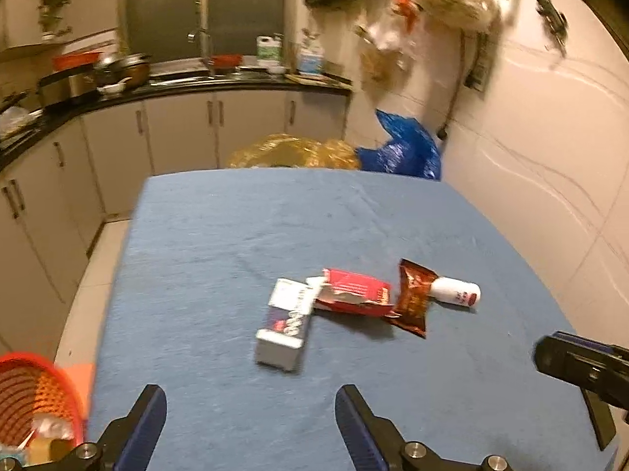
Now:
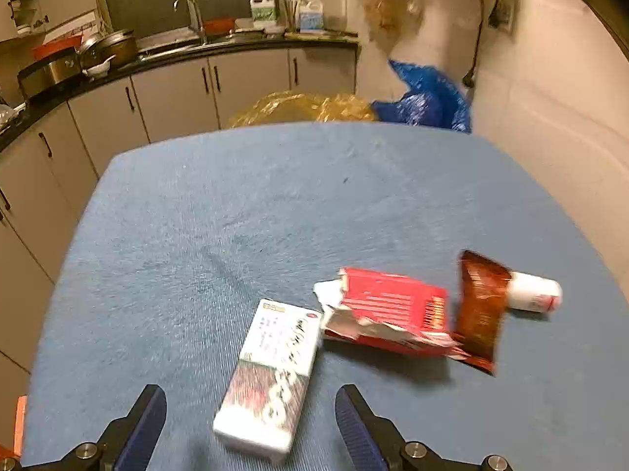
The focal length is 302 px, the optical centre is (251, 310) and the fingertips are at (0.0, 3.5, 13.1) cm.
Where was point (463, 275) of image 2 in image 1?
[401, 274]
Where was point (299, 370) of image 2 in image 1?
[302, 313]
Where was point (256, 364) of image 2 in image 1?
[278, 308]
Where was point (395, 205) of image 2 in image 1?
[364, 234]
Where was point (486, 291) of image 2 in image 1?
[415, 283]
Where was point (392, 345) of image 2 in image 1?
[355, 307]
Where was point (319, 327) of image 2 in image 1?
[312, 295]
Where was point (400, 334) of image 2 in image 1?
[359, 299]
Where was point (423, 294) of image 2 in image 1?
[375, 285]
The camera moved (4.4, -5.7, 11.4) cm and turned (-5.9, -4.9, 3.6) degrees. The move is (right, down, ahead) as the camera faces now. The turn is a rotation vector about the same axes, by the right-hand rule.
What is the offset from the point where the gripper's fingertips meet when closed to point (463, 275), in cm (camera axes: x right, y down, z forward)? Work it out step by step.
Same point in image 1: (401, 274)
Lens distortion: significant, but it mostly cancels in the depth
With the camera's turn undone = (401, 274) rotated by (5.9, 4.9, -3.6) degrees = (434, 228)
Disparity in y = 228 − 275 = -47 px
Pixels from centre = 228 − 310 = -82 px
Depth = (focal length × move down − pixels from centre × move ahead) ÷ disparity = (302 × (-5.7) − (-82) × 11.4) ÷ (-47) = (-1721.4 − (-934.8)) ÷ (-47) = -786.6 ÷ (-47) = 16.7 cm
Right of the camera ≈ 14.4 cm
Down from the camera ≈ -2.4 cm
Offset = (right, down, depth) − fingertips = (14.4, -2.4, 16.7) − (0.0, 3.5, 13.1) = (14.4, -5.9, 3.6) cm
Is that point where the fingertips would close? no
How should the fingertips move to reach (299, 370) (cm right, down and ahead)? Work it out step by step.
Same point in image 1: (302, 313)
Lens distortion: small
With the camera's turn undone = (302, 313) rotated by (5.9, 4.9, -3.6) degrees = (328, 277)
Disparity in y = 277 − 370 = -93 px
Pixels from centre = 277 − 310 = -33 px
Depth = (focal length × move down − pixels from centre × move ahead) ÷ disparity = (302 × (-5.7) − (-33) × 11.4) ÷ (-93) = (-1721.4 − (-376.2)) ÷ (-93) = -1345.2 ÷ (-93) = 14.5 cm
Right of the camera = (x − centre x) × depth ÷ focal length = (299 − 251) × 14.5 ÷ 302 = 2.3 cm
Down from the camera = (y − centre y) × depth ÷ focal length = (370 − 310) × 14.5 ÷ 302 = 2.9 cm
Offset = (right, down, depth) − fingertips = (2.3, 2.9, 14.5) − (0.0, 3.5, 13.1) = (2.3, -0.6, 1.4) cm
Is that point where the fingertips would close? maybe
